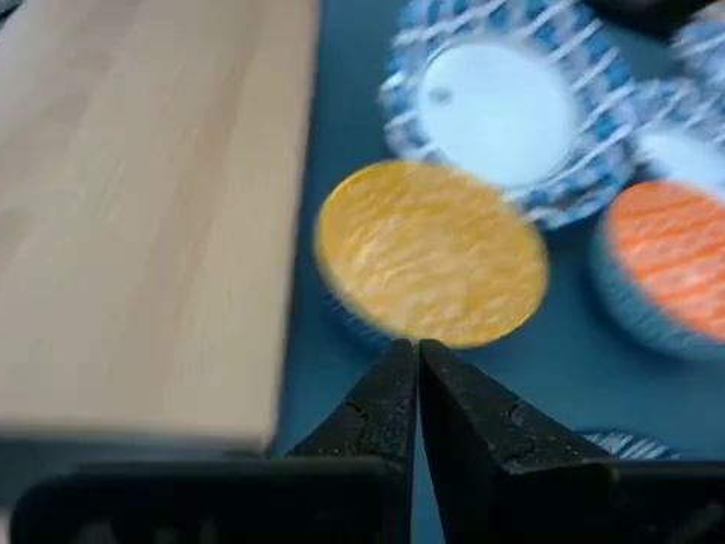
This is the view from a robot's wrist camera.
Operator: Give the depth of pixel (62, 148) relative to the camera.
Robot: About 0.267 metres
Operator: How far is pixel (330, 174) from where the picture was taken?
Robot: About 0.363 metres
Operator: what depth is pixel (316, 448) at
Robot: About 0.061 metres
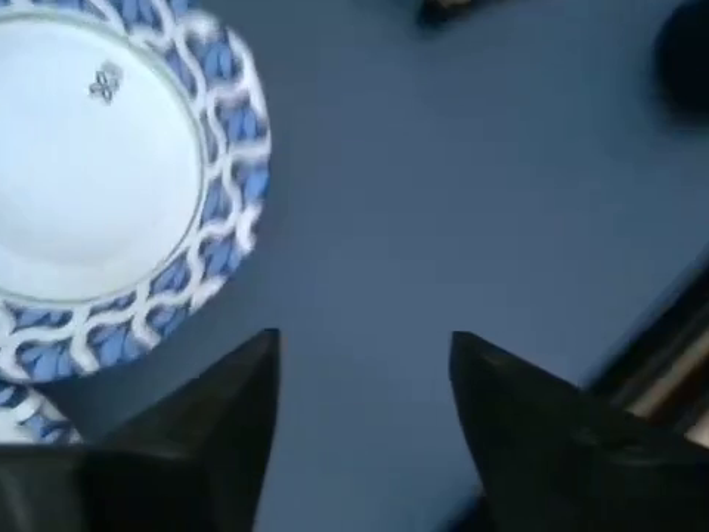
Operator: Give the depth of pixel (553, 50) relative to the camera.
Robot: About 0.285 metres
Operator: How far is pixel (179, 368) from where the picture was taken?
Robot: About 0.263 metres
Operator: what depth is pixel (251, 426) at
Robot: About 0.079 metres
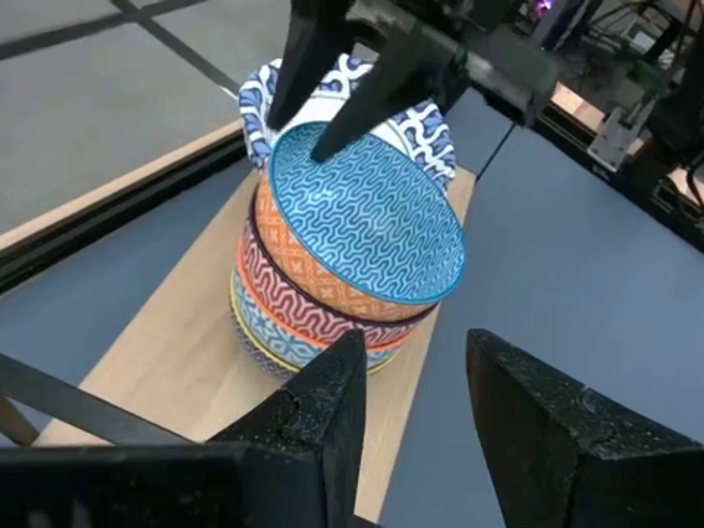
Operator: Give the depth of pixel (257, 88) relative to the camera.
Robot: About 0.388 metres
Operator: How far is pixel (424, 209) from where the picture was taken?
Robot: About 0.276 metres
Operator: what depth is pixel (635, 352) at
Robot: About 0.527 metres
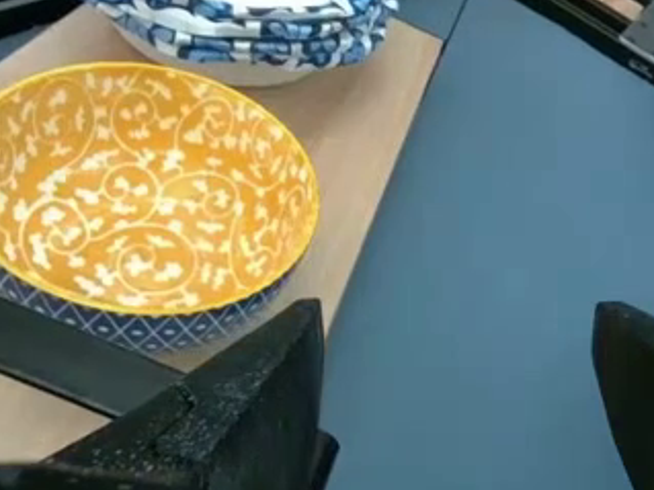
Operator: Give the depth of pixel (534, 60) relative to the camera.
Robot: About 0.505 metres
Operator: How far is pixel (126, 435) from where the picture was taken?
Robot: About 0.067 metres
Operator: what depth is pixel (249, 224) at
Robot: About 0.263 metres
